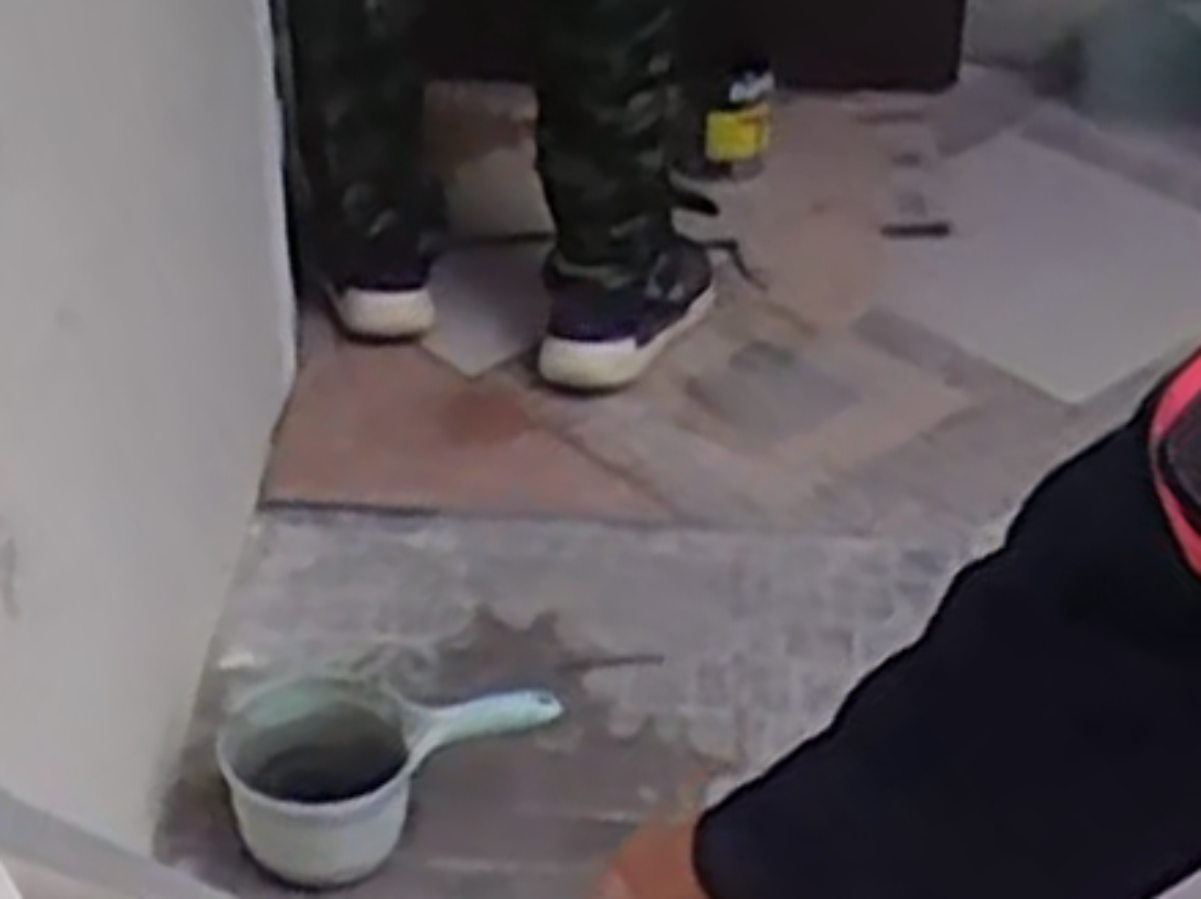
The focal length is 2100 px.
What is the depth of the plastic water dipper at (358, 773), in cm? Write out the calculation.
Endpoints: (236, 699), (559, 717)
Real size ≈ 23.5 cm
Apparent size = √((559 − 236)² + (717 − 699)²) = 324 px
Distance = focal length × real size / apparent size = 2100 × 23.5 / 324 = 152.3 cm
